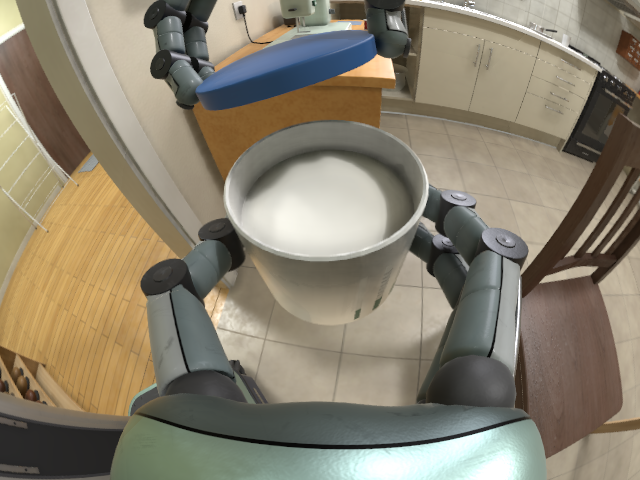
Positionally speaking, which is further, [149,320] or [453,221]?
[453,221]

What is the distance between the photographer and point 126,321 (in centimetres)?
99.4

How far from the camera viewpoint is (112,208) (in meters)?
1.492

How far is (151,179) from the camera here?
546mm

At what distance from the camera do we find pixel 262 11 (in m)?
0.906

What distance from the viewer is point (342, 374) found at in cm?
83.8

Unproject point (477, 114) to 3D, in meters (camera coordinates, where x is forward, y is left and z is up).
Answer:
(1.574, -1.233, 0.982)

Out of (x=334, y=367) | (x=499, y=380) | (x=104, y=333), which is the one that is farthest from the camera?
(x=104, y=333)

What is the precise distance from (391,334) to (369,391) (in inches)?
9.17

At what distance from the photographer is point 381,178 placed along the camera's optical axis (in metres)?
0.116

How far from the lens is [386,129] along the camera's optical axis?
164.6 cm

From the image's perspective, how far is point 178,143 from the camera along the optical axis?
2.114 ft

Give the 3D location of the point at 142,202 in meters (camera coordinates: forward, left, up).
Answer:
(0.600, 0.503, 0.106)

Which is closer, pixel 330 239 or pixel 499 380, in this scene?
pixel 499 380

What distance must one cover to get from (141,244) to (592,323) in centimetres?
202.1

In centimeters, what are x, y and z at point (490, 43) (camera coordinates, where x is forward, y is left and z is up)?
(104.6, -110.5, 127.3)

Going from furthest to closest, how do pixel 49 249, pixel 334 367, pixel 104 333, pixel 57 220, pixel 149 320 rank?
pixel 57 220 > pixel 49 249 > pixel 104 333 > pixel 334 367 > pixel 149 320

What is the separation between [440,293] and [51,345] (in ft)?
7.507

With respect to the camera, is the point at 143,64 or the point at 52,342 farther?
the point at 52,342

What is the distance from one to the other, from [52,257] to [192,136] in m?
1.990

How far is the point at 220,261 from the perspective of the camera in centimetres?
9.7

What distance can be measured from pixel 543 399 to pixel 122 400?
1.526 m

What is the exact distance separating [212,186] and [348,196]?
0.875 m
